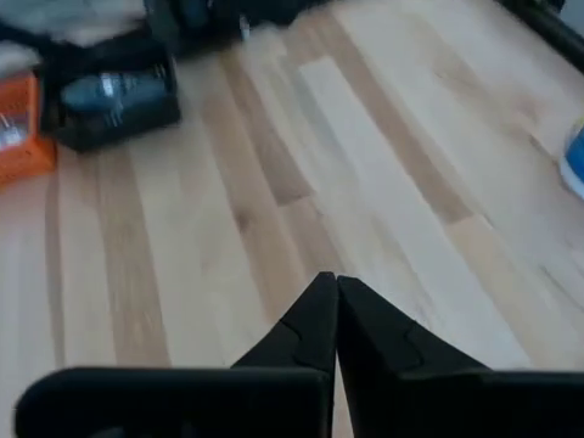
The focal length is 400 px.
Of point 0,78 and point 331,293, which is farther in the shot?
point 0,78

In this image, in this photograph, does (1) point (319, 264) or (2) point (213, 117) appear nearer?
(1) point (319, 264)

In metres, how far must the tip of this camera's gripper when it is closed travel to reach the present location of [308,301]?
0.027

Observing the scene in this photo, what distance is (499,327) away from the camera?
11.97 inches

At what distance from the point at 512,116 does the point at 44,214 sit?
1.669 feet

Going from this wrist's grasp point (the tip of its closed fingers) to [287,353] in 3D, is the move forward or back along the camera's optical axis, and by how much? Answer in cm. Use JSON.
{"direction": "back", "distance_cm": 4.7}

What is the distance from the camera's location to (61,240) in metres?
0.410

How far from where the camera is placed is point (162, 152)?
45.1cm

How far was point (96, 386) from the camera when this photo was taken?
0.034 m

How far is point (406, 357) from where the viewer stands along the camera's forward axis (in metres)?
0.061

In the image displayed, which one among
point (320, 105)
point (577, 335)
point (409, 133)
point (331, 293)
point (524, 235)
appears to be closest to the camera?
point (331, 293)

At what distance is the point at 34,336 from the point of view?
1.181 ft

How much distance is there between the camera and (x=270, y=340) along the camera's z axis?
6.7 centimetres

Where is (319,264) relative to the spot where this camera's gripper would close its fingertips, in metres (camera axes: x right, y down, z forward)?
(0.012, 0.022, 0.245)

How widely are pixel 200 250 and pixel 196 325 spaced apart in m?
0.073

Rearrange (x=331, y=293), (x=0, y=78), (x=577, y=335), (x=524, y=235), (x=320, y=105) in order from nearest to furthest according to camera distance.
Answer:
(x=331, y=293), (x=577, y=335), (x=524, y=235), (x=320, y=105), (x=0, y=78)

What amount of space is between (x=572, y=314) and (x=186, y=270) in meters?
0.325

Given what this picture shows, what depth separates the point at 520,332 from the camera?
11.82 inches

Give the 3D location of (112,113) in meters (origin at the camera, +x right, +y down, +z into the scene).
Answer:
(-0.195, -0.115, 0.434)

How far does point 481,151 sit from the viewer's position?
1.274ft

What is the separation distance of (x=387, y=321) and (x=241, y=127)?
1.333 feet

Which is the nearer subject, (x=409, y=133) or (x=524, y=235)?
(x=524, y=235)

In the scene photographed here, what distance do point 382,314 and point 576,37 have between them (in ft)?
1.681

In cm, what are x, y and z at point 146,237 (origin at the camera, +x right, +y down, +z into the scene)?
(-14.5, 1.9, 39.6)

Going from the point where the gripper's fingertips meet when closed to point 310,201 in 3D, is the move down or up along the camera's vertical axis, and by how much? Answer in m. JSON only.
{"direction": "up", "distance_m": 0.036}

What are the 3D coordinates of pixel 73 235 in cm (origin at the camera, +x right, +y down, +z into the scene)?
(-22.5, 1.7, 41.1)

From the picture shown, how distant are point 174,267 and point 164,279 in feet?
0.046
